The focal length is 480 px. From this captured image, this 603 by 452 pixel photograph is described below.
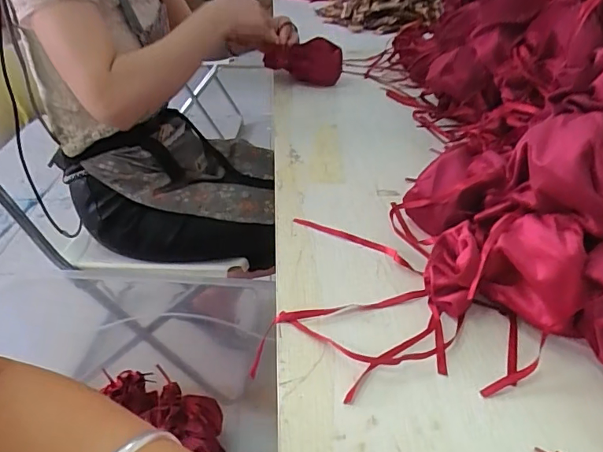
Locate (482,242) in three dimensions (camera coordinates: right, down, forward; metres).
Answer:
(0.143, 0.013, 0.381)

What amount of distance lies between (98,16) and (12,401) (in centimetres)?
57.2

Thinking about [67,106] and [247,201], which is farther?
[247,201]

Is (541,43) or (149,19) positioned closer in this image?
(541,43)

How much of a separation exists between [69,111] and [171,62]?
0.283m

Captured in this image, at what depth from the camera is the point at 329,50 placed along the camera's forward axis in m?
0.859

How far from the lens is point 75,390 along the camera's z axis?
0.268 metres

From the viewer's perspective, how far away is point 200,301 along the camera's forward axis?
3.211 ft

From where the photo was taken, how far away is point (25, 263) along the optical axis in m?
1.633

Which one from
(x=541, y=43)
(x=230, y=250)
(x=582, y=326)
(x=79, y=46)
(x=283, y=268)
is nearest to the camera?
(x=582, y=326)

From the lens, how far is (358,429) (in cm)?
31.1

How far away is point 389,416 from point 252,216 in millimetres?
629

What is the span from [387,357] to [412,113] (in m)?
0.504

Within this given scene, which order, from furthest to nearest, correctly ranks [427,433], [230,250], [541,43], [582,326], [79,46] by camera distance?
[230,250] > [79,46] > [541,43] > [582,326] > [427,433]

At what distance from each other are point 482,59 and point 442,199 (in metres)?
0.283

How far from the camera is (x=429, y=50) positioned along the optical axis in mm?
873

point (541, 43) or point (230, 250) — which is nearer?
point (541, 43)

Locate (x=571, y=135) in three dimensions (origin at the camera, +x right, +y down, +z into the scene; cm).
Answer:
(19.3, -6.5, 34.3)

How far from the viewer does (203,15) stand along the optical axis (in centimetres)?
72.5

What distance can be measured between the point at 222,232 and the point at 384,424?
0.643 metres

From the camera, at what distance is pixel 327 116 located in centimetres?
78.2

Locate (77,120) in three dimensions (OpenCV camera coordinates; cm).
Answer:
(-39.1, -18.3, 83.8)

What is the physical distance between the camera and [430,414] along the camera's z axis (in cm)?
32.2
